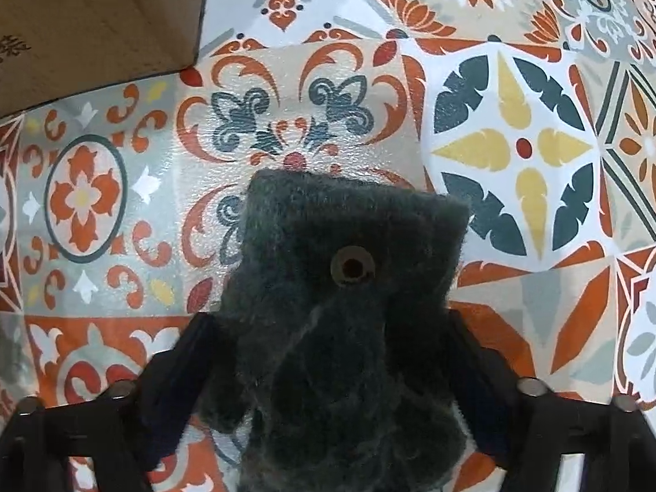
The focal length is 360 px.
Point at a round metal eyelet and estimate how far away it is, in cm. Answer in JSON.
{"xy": [351, 267], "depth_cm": 8.2}
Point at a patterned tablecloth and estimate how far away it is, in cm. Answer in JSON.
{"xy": [522, 147], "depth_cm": 12.6}
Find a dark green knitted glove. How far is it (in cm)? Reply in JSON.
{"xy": [342, 344], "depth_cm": 6.9}
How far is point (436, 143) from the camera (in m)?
0.13
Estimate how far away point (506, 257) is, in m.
0.12
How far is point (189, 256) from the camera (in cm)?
12.3
